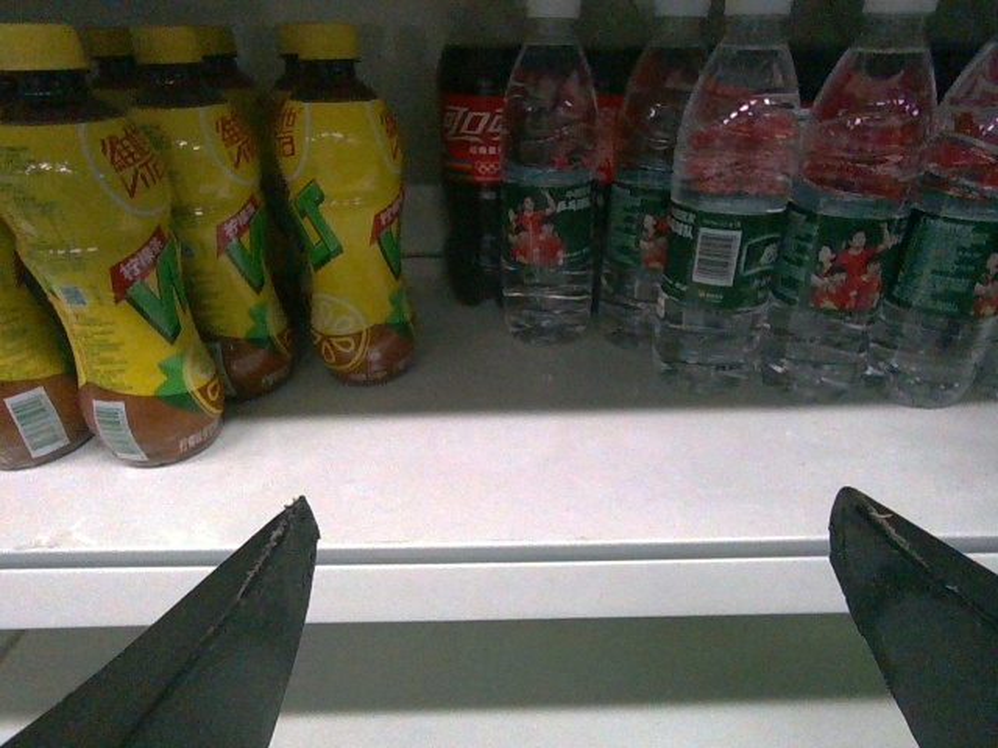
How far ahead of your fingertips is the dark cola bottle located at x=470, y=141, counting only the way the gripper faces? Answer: about 39.5cm
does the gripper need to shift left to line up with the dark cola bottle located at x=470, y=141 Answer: yes
